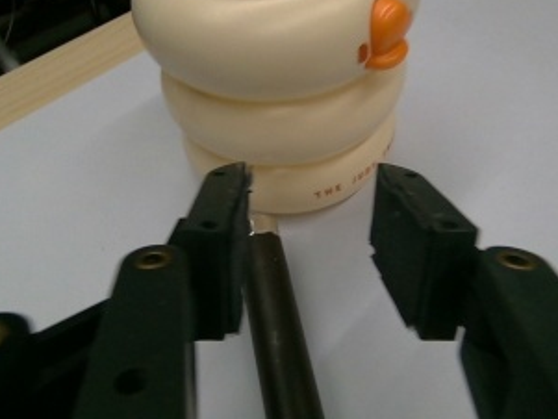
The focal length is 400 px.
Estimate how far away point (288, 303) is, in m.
0.143
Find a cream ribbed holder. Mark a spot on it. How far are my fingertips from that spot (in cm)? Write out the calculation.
Where the fingertips would meet: at (319, 203), depth ≈ 11.2 cm
Cream ribbed holder: at (277, 47), depth ≈ 11.5 cm
Ahead = object depth − fingertip depth = 11.5 − 11.2 = 0.3 cm
Right of the fingertips ≈ -1.2 cm
Down from the fingertips ≈ -4.5 cm
Total distance = √(ahead² + right² + down²) = √(0.3² + (-1.2)² + (-4.5)²) = 4.7 cm
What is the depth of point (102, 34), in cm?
33.7
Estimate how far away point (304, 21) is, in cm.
11.2
